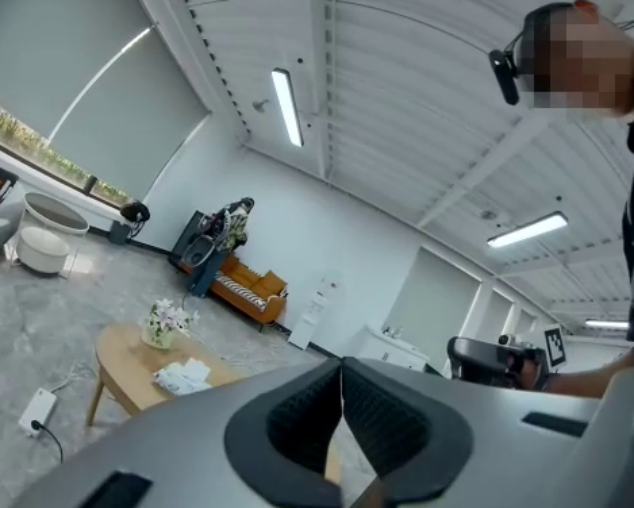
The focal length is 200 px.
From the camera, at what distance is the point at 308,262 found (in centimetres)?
353.9

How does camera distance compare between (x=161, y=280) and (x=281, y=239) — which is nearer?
(x=161, y=280)

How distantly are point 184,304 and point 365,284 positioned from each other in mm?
2693

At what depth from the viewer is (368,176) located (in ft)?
10.411

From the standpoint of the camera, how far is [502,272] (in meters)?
2.902

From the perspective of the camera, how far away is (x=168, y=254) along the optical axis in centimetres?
373.5

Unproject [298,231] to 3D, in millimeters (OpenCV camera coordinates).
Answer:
(-345, -405, 3677)

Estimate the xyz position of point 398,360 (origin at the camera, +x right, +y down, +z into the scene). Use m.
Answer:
(1.172, 1.578, 2.626)

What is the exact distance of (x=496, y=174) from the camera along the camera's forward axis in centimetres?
164.2

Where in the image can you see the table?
(123, 360)

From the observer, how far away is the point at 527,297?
283.4 cm

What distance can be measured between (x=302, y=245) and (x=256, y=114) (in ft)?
8.077

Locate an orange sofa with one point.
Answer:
[248, 287]

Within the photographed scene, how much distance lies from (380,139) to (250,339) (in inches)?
116.79

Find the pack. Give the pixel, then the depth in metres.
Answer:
[184,377], 0.586 metres

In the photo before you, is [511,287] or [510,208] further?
[511,287]

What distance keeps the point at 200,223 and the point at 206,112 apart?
1.973m

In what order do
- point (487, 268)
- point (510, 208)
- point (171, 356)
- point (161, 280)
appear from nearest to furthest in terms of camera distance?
1. point (171, 356)
2. point (510, 208)
3. point (161, 280)
4. point (487, 268)

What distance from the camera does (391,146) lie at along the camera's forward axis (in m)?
2.288

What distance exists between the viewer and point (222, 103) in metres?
2.931
